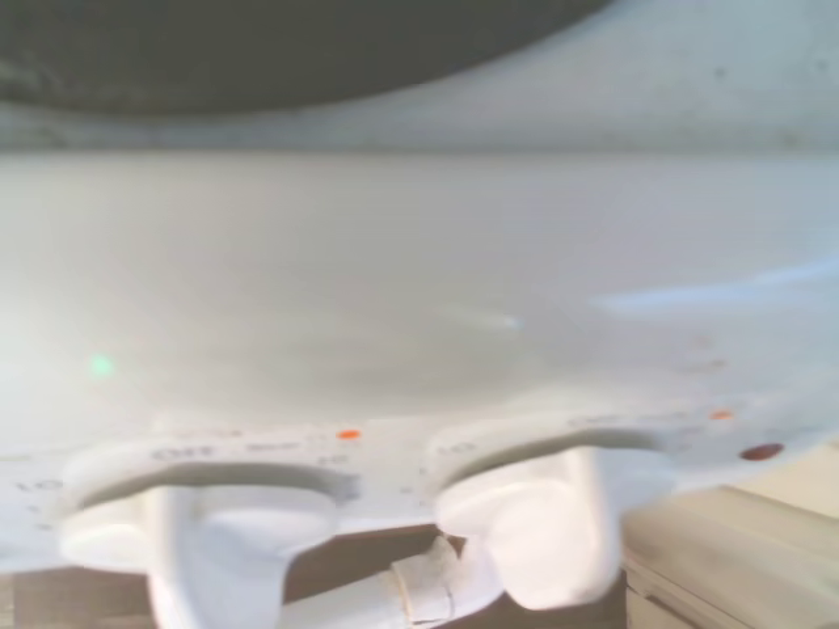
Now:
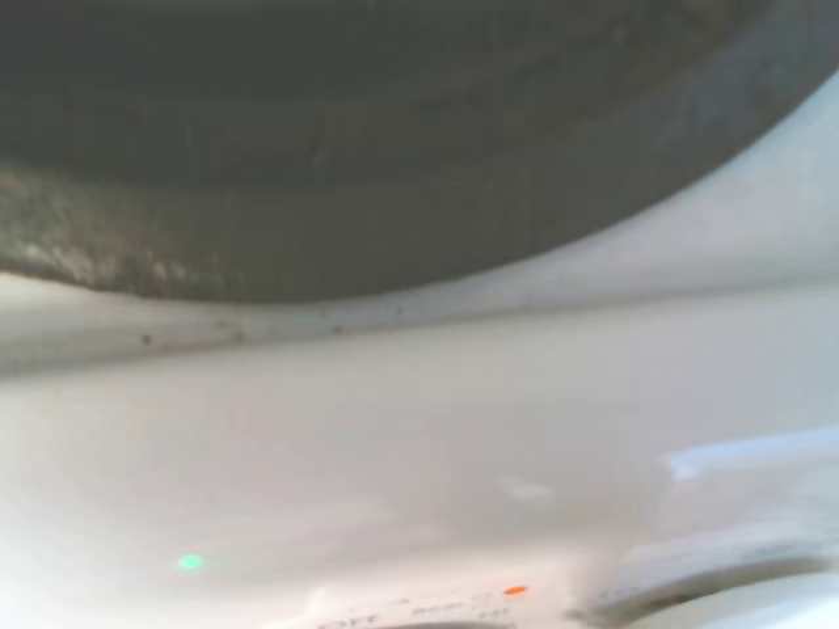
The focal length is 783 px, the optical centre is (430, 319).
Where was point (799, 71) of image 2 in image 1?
out of view
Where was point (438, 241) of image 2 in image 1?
[284, 66]
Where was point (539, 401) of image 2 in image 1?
[372, 238]
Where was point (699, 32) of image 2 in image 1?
out of view
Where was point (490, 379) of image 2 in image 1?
[325, 211]
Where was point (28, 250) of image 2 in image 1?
out of view
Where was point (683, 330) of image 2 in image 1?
[523, 185]
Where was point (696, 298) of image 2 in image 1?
[541, 155]
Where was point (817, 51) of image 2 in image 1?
out of view
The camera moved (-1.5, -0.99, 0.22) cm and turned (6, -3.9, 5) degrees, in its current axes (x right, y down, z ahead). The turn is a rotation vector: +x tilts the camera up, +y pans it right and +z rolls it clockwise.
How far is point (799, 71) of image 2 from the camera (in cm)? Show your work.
Same point in image 1: out of view, so can't triangulate
Depth by eye ~ 11.4 cm
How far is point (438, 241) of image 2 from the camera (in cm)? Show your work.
Same point in image 1: (284, 66)
Lens distortion: small
With the camera's turn undone = (284, 66) rotated by (-6, 3.9, -5) degrees = (325, 167)
Shift in x = 325 - 438 = -113 px
Pixels from centre = 325 - 430 = -105 px
Depth = (focal length * move right - pixels from centre * move ahead) / shift = (783 * (-1.5) - (-105) * 0.22) / (-113) = (-1174.5 - (-23.1)) / (-113) = -1151.4 / (-113) = 10.2 cm
